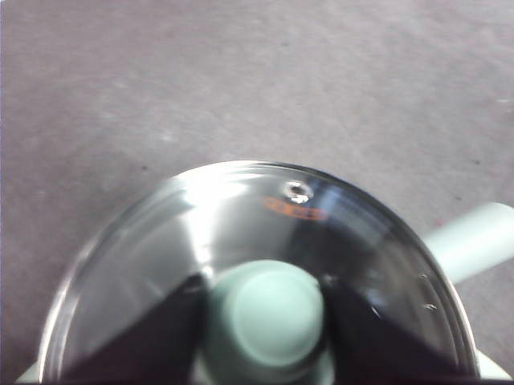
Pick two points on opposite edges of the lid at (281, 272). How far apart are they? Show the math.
Physical size ≈ 15.0 cm
Endpoints: (70, 272), (440, 272)
Size in pixels = 440 - 70 = 370 px
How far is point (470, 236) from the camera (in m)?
0.19
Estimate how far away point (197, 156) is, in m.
0.34
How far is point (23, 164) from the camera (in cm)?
32.3
